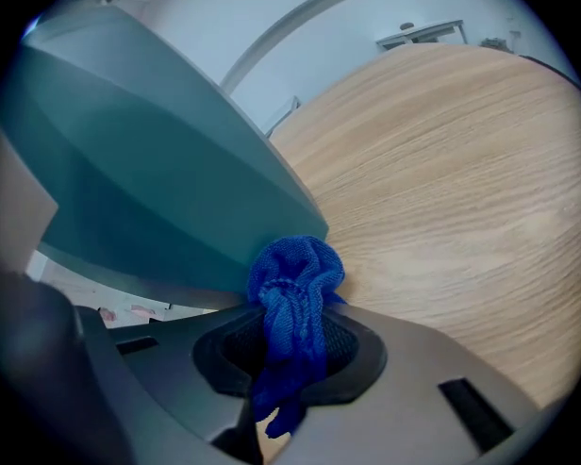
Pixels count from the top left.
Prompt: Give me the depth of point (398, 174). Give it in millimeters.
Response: 96 millimeters

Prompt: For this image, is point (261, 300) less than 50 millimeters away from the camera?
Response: no

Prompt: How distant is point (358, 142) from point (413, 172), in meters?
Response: 0.088 meters

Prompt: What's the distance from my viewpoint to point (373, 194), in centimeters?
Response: 10.6 centimeters

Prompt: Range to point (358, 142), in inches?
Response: 5.8 inches

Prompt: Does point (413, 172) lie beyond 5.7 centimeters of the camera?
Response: yes

